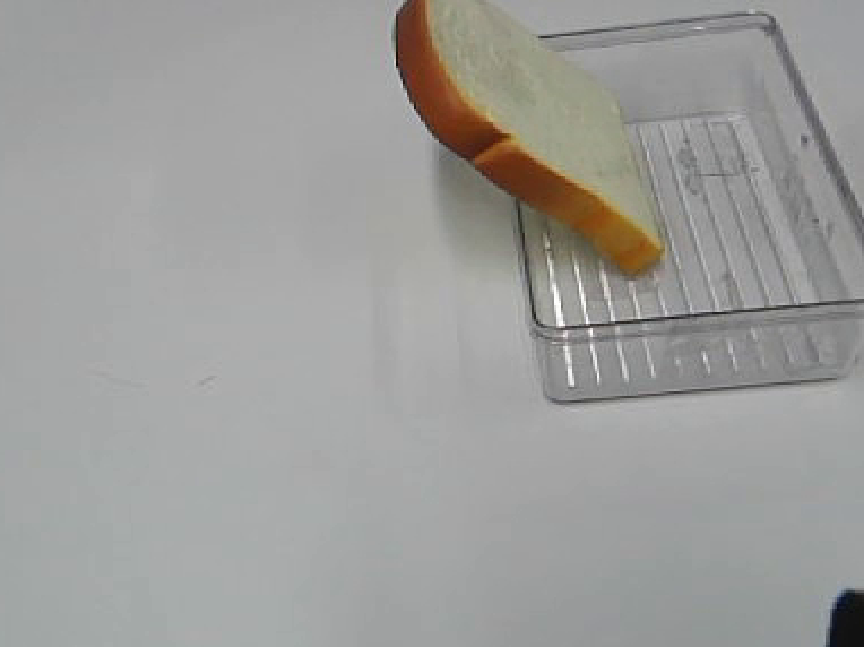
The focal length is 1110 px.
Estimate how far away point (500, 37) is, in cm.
47.2
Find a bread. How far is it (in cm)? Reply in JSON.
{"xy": [496, 93], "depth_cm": 44.3}
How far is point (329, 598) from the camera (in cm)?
39.9
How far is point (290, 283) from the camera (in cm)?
50.5
